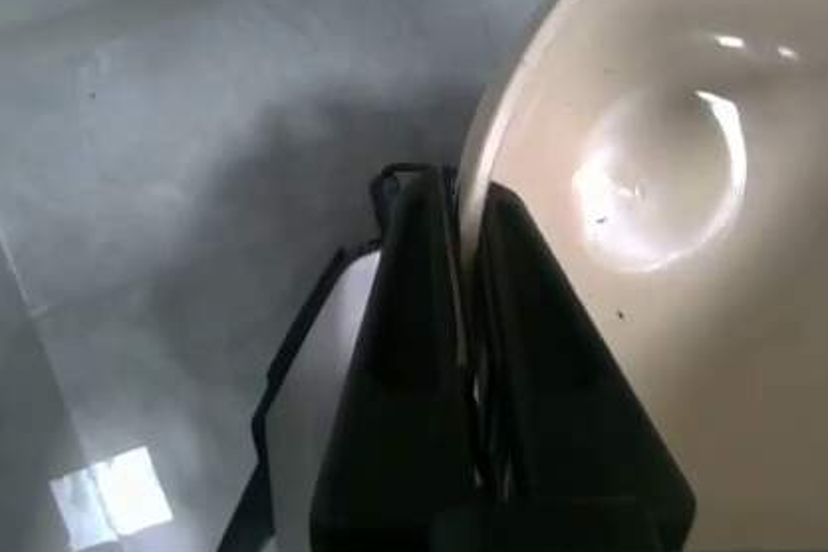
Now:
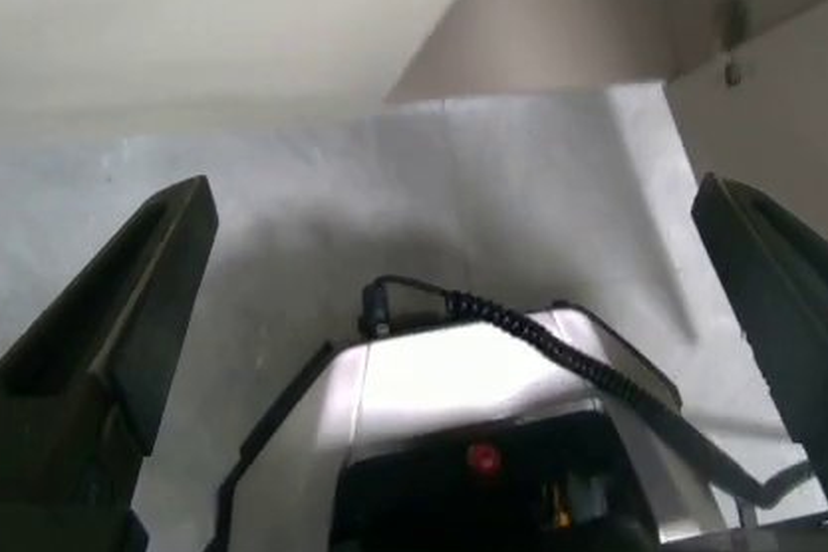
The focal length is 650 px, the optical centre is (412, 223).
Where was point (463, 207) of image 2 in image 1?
[497, 52]
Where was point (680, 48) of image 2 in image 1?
out of view
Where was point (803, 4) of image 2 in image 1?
out of view
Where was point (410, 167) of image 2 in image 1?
[425, 15]
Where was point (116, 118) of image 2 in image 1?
[28, 37]
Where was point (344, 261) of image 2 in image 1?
[368, 139]
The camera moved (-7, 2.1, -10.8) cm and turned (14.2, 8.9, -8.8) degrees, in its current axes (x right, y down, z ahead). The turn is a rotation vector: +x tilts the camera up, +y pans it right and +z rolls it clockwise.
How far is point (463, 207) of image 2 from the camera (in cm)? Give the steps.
Same point in image 1: (497, 52)
Lens distortion: small
With the camera's turn undone = (497, 52) rotated by (-14.2, -8.9, 8.8) degrees = (406, 224)
Shift in x = 406 - 463 = -57 px
Pixels from centre = 406 - 412 = -6 px
Depth = (focal length × move right - pixels from centre × move ahead) / shift = (650 × (-7) - (-6) × (-10.8)) / (-57) = (-4550 - 64.8) / (-57) = -4614.8 / (-57) = 81.0 cm
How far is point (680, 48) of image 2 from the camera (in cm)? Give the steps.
Same point in image 1: out of view, so can't triangulate
Depth by eye ≈ 75.1 cm
